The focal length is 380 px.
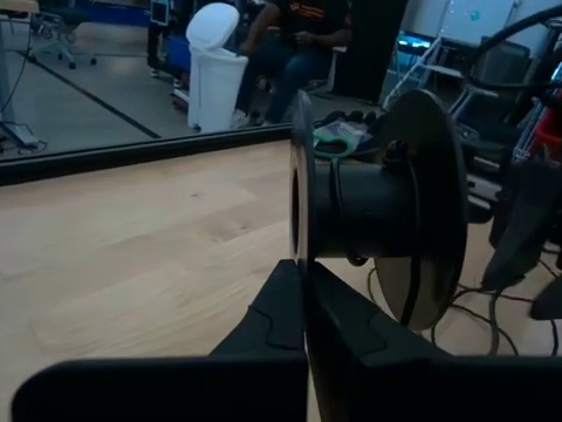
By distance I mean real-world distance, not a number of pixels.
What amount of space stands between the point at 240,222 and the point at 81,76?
4.03 m

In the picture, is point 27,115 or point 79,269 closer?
point 79,269

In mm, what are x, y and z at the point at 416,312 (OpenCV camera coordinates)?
(41, 31, 115)

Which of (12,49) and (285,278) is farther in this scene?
(12,49)

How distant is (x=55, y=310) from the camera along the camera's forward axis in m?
0.23

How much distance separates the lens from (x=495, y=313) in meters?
0.32

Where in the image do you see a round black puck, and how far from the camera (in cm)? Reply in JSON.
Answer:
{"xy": [386, 217], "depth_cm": 11.8}

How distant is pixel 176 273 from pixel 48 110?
300.6 centimetres

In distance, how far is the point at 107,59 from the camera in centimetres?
439.5

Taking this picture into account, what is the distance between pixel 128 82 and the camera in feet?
12.48

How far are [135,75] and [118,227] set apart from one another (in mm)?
4295

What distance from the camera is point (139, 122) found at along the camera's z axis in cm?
285.9

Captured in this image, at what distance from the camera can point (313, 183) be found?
0.336 feet

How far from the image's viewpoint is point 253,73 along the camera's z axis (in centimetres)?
271.7

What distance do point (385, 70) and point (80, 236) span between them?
3.55 meters

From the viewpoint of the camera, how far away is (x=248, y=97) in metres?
2.80

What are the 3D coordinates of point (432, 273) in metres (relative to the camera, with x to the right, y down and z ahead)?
(0.044, 0.018, 0.110)

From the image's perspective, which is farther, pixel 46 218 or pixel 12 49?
pixel 12 49
